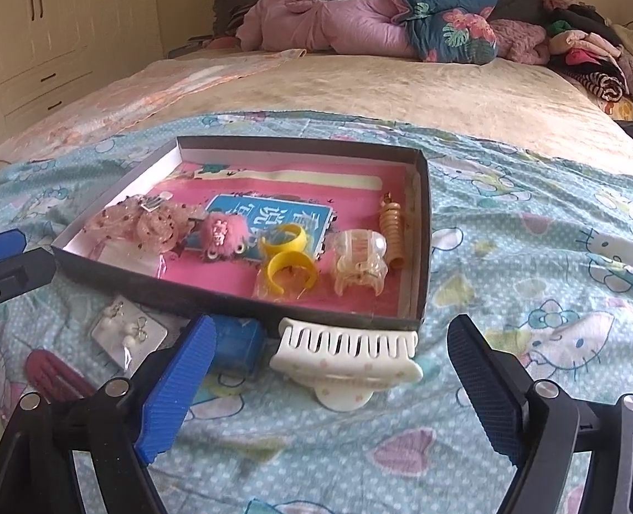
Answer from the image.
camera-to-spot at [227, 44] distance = 1554 mm
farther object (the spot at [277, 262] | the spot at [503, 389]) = the spot at [277, 262]
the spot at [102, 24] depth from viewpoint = 1671 mm
